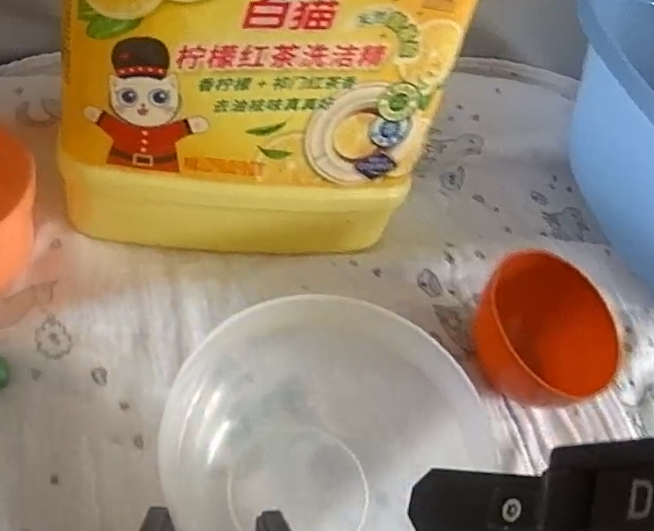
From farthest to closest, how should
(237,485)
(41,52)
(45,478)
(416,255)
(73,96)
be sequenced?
(41,52) → (416,255) → (73,96) → (45,478) → (237,485)

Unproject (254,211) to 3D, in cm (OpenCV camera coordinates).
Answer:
(-2.8, -2.1, 25.8)

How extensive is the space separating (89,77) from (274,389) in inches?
5.04

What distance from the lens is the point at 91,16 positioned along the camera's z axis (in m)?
0.20

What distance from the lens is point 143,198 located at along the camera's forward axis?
245 millimetres

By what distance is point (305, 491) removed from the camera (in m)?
0.17

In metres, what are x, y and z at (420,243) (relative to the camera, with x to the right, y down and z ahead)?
(0.045, -0.011, 0.308)

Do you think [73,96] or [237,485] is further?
[73,96]

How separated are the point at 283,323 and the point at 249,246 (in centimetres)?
10.4

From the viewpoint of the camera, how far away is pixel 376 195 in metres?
0.27

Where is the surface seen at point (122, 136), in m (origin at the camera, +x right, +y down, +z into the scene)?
(-0.073, -0.049, 0.228)

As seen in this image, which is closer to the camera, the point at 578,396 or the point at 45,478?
the point at 45,478

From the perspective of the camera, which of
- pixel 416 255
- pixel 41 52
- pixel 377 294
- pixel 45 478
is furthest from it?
pixel 41 52

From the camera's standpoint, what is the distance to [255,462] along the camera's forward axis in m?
0.16

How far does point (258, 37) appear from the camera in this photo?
20.9 cm

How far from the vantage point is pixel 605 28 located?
309mm

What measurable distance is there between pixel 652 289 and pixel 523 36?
182mm

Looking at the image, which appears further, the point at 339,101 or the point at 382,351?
the point at 339,101

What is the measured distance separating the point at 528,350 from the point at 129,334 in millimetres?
165

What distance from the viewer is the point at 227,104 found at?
22.4 cm

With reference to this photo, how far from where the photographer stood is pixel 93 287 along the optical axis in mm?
240

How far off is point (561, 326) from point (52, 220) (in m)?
0.22

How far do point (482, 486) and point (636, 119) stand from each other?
9.42 inches
